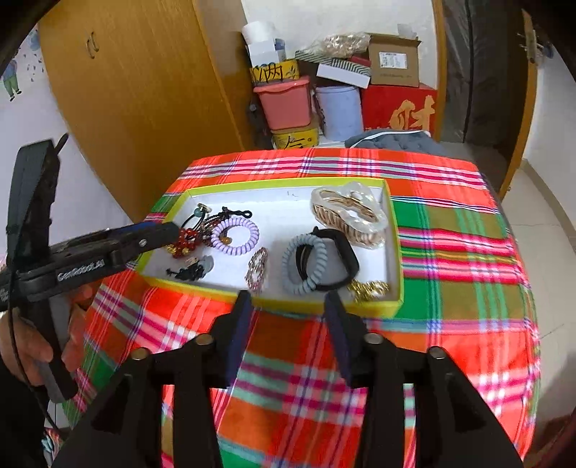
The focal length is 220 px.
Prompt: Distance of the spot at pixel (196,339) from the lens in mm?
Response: 75 millimeters

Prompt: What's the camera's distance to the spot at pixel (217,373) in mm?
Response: 64 millimeters

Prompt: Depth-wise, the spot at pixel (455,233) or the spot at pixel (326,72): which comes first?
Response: the spot at pixel (455,233)

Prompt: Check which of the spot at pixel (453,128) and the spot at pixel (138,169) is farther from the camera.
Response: the spot at pixel (453,128)

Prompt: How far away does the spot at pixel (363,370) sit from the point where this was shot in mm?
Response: 65 millimeters

